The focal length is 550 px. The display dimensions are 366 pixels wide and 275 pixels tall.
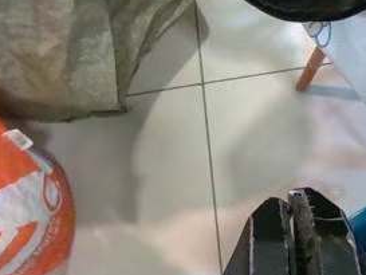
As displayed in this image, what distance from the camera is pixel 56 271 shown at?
0.888 meters

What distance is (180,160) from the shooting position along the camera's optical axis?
3.103 feet

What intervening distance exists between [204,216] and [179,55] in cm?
34.4

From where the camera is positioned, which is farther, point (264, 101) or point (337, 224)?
point (264, 101)

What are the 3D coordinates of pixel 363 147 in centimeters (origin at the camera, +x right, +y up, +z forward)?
(30.4, -1.6, 88.7)

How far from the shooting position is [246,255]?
84 millimetres

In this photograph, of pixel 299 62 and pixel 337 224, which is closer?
pixel 337 224

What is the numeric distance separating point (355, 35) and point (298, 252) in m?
0.584

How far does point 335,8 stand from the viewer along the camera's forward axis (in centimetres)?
47.7

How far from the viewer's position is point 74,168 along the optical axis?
3.215 ft

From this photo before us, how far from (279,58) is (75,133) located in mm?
399

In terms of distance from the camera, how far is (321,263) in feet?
0.247

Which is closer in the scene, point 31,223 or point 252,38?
point 31,223

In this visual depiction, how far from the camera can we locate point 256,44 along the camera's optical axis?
41.24 inches

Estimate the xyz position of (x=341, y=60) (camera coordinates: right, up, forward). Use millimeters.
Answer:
(190, 92, 641)

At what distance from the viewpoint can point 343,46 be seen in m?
0.631

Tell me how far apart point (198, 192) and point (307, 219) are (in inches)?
32.52
